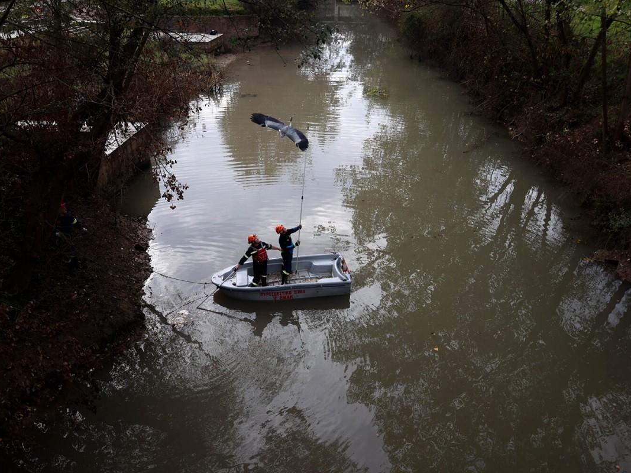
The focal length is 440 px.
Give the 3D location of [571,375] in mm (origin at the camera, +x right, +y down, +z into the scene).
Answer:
(4837, 2630, 8357)

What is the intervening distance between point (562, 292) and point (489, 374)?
3.65 metres

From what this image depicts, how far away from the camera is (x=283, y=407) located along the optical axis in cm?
754

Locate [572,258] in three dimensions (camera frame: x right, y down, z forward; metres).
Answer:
(6.76, 0.58, 11.65)

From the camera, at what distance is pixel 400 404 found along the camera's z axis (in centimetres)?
770

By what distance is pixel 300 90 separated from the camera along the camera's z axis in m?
24.4

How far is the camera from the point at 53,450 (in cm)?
660

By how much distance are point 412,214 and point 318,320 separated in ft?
17.3

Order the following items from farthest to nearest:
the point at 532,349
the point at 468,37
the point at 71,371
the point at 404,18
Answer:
the point at 404,18, the point at 468,37, the point at 532,349, the point at 71,371

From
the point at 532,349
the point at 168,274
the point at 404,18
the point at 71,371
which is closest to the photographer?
the point at 71,371

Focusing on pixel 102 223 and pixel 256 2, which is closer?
pixel 256 2

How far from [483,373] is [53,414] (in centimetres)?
738

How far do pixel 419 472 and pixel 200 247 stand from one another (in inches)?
296

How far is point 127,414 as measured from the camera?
285 inches

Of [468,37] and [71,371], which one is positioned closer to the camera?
[71,371]

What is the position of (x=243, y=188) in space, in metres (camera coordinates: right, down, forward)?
(-2.34, -1.55, 14.45)

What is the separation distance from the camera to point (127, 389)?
7.68 metres

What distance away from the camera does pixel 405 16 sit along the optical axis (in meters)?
30.4

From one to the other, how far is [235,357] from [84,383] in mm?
2567

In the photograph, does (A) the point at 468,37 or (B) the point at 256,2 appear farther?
(A) the point at 468,37

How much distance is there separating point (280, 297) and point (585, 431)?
614 cm

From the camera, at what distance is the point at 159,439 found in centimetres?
688

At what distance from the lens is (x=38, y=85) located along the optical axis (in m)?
6.86
